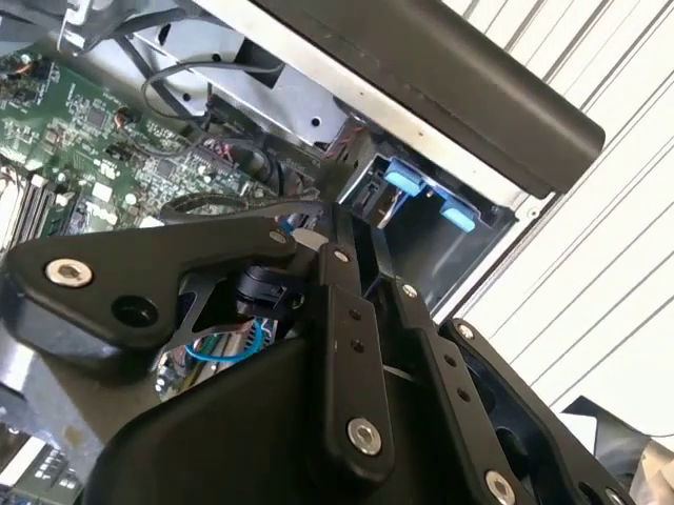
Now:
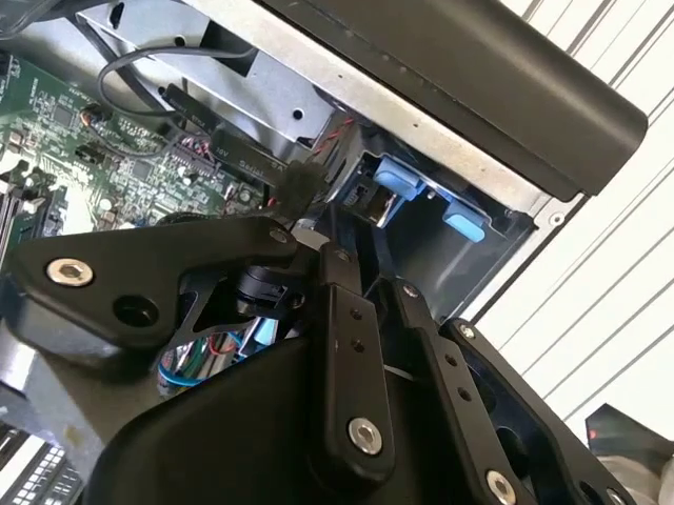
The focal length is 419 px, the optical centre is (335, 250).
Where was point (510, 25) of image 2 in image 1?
[495, 56]
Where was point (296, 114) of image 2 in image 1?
[314, 121]
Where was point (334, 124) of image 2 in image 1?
[347, 131]
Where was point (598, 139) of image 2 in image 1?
[566, 148]
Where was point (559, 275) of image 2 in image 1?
[542, 272]
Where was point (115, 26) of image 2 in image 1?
[161, 44]
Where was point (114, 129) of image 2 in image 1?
[142, 131]
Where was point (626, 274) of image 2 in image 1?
[601, 272]
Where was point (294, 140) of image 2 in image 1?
[311, 144]
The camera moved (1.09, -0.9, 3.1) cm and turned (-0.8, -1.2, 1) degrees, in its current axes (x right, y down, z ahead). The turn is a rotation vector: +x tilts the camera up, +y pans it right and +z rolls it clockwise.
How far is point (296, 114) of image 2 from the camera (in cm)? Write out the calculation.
Match in image 1: (314, 121)
Lens distortion: small
Corrected for the turn = (314, 121) rotated by (0.8, 1.2, -1) degrees = (320, 115)
Parallax in x = 320 - 296 = 24 px
Pixels from centre = 320 - 335 = -15 px
Depth = (focal length * move right - pixels from centre * move ahead) / parallax = (419 * 1.09 - (-15) * 3.1) / 24 = (456.71 - (-46.5)) / 24 = 503.21 / 24 = 21.0 cm
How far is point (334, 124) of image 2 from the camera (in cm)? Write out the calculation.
Match in image 1: (347, 131)
Lens distortion: small
Corrected for the turn = (347, 131) rotated by (0.8, 1.2, -1) degrees = (354, 124)
Parallax in x = 354 - 334 = 20 px
Pixels from centre = 354 - 335 = 19 px
Depth = (focal length * move right - pixels from centre * move ahead) / parallax = (419 * 1.09 - 19 * 3.1) / 20 = (456.71 - 58.9) / 20 = 397.81 / 20 = 19.9 cm
